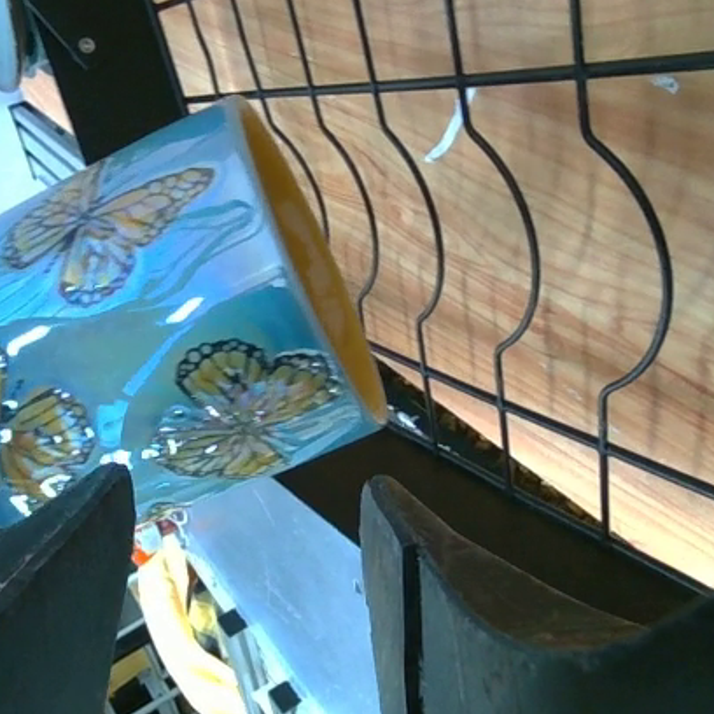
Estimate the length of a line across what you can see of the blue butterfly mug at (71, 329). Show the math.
Real size: about 7.3 cm
Edges: (17, 207), (155, 515)
Size in pixels = sqrt((155 - 17)^2 + (515 - 207)^2) = 338 px
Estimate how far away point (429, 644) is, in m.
0.077
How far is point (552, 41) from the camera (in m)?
0.178
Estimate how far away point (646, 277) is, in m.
0.184
